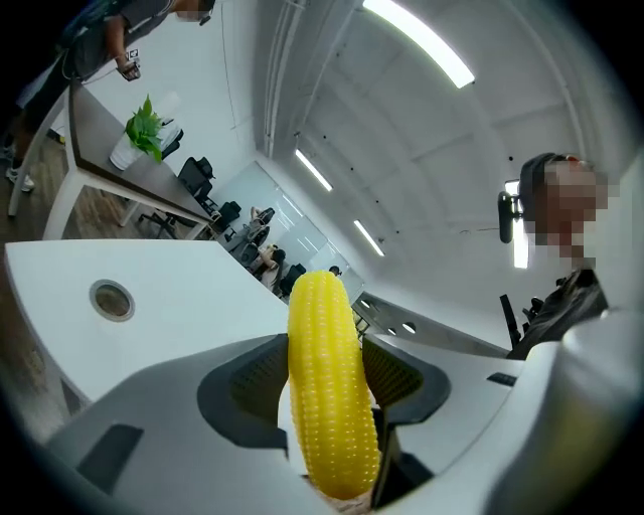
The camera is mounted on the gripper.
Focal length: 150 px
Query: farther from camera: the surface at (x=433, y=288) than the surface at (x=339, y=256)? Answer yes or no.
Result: No.
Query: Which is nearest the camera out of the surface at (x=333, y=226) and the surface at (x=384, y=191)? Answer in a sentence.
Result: The surface at (x=384, y=191) is closest.
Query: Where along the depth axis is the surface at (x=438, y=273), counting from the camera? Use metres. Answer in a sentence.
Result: I'd estimate 3.63 meters.
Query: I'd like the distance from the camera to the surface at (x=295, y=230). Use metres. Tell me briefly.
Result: Approximately 4.40 meters.
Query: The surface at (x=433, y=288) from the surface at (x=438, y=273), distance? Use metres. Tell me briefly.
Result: roughly 0.53 meters
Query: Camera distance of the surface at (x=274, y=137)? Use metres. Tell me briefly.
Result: Roughly 3.00 meters from the viewpoint.
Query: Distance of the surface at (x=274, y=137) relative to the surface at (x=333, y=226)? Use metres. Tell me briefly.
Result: About 3.02 meters apart.
